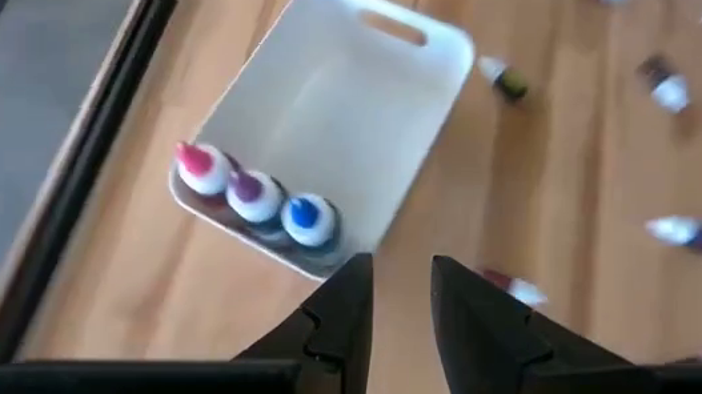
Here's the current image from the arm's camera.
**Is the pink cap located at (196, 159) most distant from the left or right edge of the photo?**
right

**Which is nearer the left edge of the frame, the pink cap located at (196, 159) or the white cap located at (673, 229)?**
the pink cap

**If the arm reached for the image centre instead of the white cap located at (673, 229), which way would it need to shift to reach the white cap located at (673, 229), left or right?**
right

